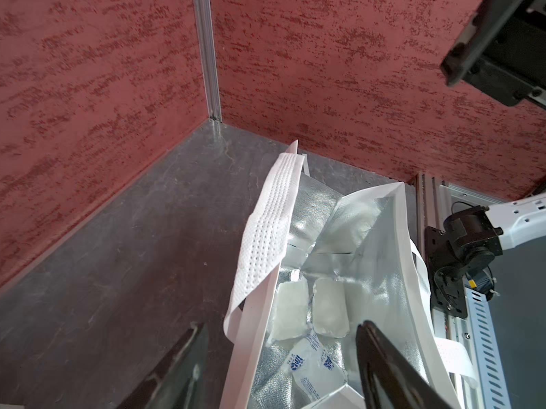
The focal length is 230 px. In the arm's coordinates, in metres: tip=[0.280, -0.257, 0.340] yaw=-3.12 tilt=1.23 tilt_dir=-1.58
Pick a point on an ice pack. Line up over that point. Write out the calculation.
Ice pack: at (329, 304)
Where the gripper would land: (263, 405)
Offset right in the picture ≈ 0.109 m
Offset up in the picture ≈ 0.126 m
Picture right, in the arm's axes = (cos(yaw), sin(yaw)) = (cos(-3.12), sin(-3.12)) = (-1.000, -0.022)
Picture up, in the arm's axes = (-sin(yaw), cos(yaw)) = (0.022, -1.000)
Move = offset right × picture right + offset up × picture up = 0.109 × (-1.000, -0.022) + 0.126 × (0.022, -1.000) = (-0.106, -0.128) m
Goal = tip + move = (0.280, -0.257) + (-0.106, -0.128) = (0.174, -0.385) m
Distance to move = √((-0.106)² + (-0.128)²) = 0.166 m
Lined up already (within 0.02 m)? 0.166 ≥ 0.02, so no
